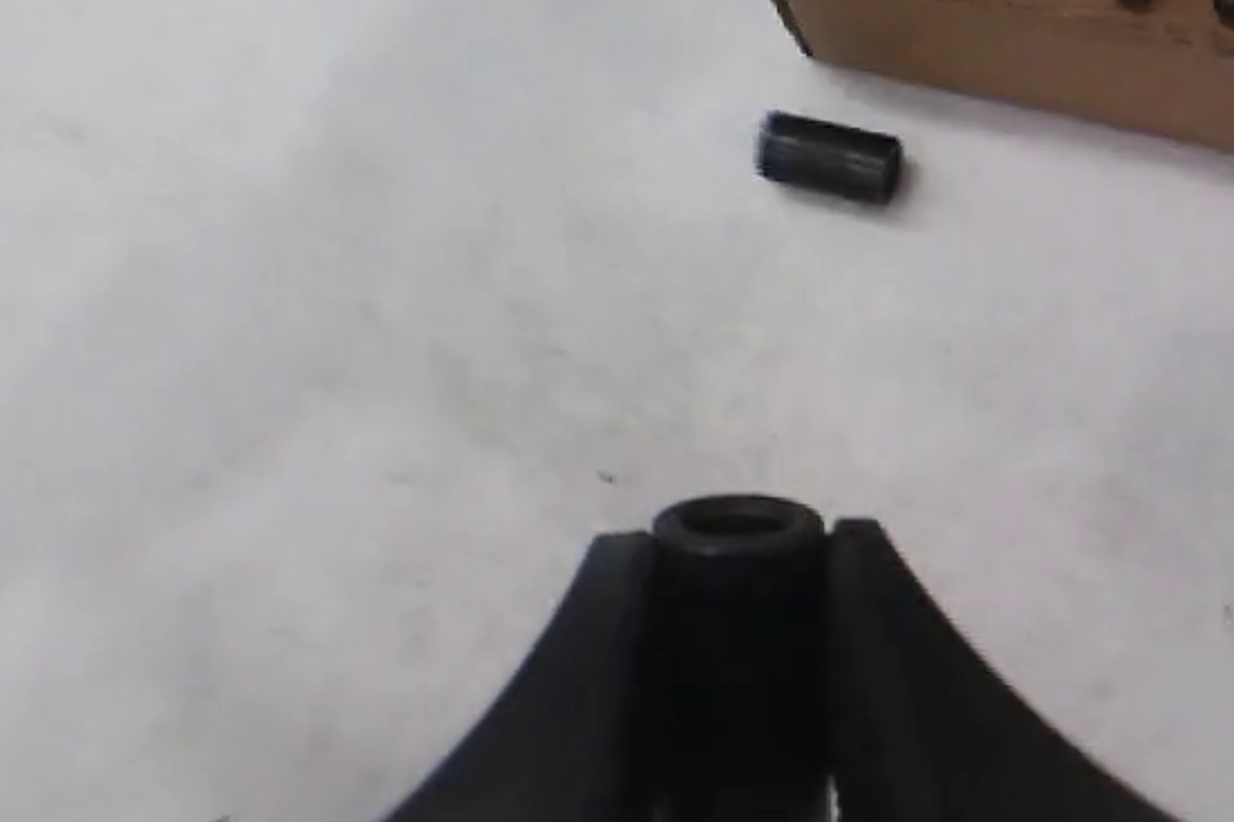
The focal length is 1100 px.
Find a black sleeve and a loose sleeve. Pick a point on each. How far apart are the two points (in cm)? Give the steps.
Black sleeve: pixel (740, 538), depth ~ 10.3 cm
Loose sleeve: pixel (829, 157), depth ~ 27.9 cm
Gap in the image plane ~ 6.0 cm
Depth gap = 27.9 - 10.3 = 17.6 cm
Distance = sqrt(gap in the image plane**2 + depth gap**2) = sqrt(6.0**2 + 17.6**2) = 18.6 cm
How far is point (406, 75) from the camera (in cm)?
33.2
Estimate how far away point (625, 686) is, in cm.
9.1
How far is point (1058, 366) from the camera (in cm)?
26.1
